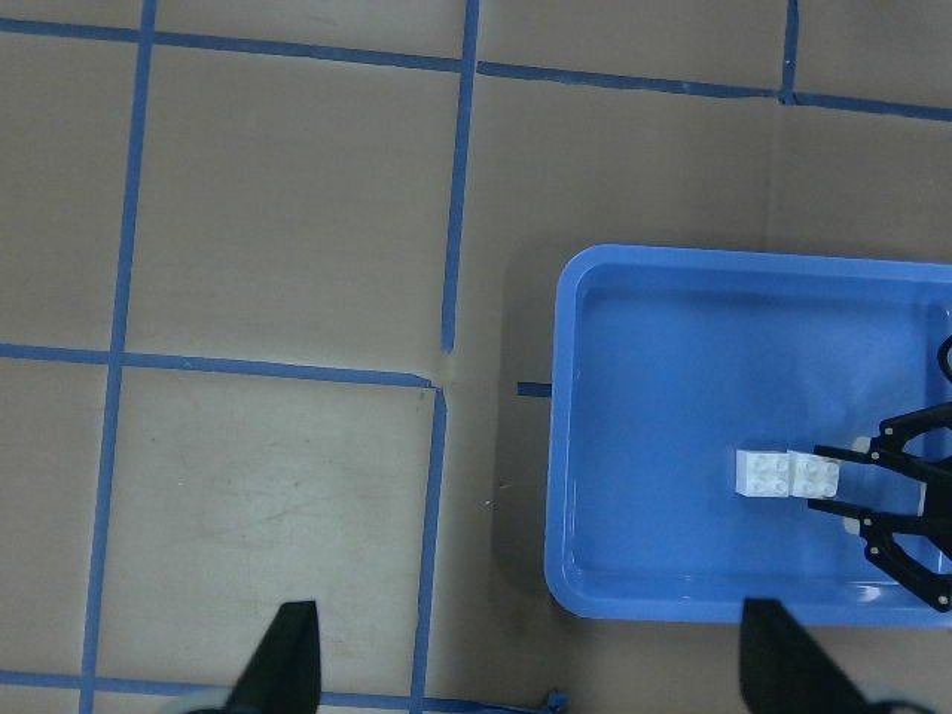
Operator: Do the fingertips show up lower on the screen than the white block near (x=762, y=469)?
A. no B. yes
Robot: B
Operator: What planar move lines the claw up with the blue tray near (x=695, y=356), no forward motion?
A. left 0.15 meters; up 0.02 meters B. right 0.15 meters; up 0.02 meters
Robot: B
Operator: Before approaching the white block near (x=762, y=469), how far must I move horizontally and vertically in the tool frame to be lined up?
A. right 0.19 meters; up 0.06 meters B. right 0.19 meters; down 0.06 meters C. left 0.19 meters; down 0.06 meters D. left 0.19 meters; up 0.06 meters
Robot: B
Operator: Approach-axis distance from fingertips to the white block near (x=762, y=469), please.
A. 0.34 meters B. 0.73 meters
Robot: A
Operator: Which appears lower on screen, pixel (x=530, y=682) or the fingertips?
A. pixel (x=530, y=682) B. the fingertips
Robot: A
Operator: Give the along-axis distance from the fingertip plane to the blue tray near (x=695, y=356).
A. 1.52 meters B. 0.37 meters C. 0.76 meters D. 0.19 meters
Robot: B
